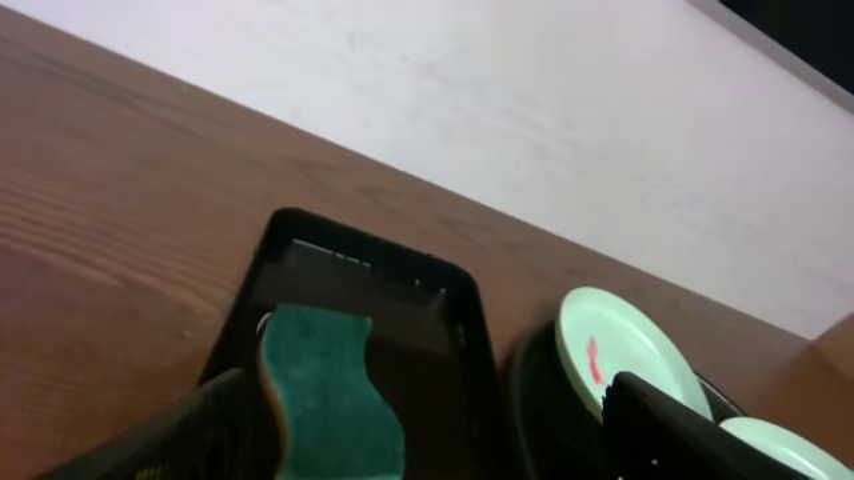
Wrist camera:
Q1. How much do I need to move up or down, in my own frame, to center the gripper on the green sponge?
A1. 12.5 centimeters down

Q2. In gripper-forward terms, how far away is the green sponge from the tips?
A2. 9.8 centimeters

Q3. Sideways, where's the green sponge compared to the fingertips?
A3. 4.8 centimeters left

